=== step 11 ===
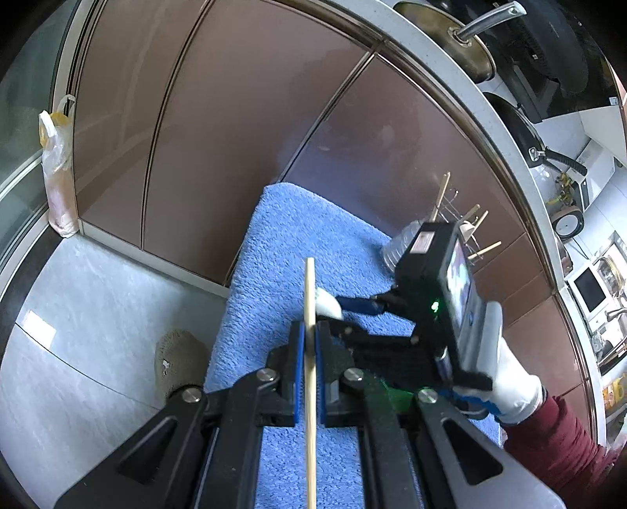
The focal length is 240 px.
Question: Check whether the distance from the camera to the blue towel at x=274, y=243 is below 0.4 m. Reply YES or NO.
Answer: YES.

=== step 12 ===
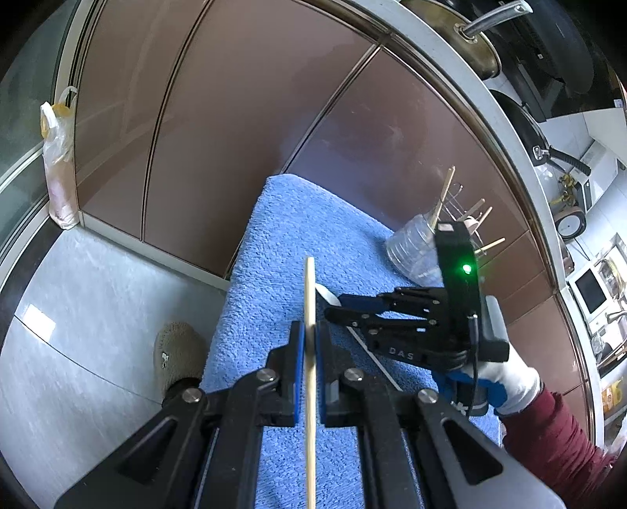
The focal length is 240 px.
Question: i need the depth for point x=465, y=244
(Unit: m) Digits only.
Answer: 0.132

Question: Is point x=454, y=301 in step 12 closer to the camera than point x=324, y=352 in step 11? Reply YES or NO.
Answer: NO.

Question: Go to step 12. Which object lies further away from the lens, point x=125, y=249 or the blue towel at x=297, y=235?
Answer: point x=125, y=249

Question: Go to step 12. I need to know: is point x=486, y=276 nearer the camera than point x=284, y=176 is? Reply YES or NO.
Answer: NO.

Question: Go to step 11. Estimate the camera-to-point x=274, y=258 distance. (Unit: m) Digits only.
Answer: 0.276

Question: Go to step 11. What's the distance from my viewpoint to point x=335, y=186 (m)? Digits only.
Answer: 0.412

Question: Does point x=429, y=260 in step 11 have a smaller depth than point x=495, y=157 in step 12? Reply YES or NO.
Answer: YES.

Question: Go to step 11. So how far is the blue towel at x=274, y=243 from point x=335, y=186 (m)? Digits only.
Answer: 0.189

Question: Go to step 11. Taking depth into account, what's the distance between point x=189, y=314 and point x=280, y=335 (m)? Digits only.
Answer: 0.511

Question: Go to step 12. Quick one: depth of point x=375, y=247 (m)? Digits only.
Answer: 0.392

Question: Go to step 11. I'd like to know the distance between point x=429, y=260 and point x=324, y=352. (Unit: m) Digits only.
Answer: 0.075

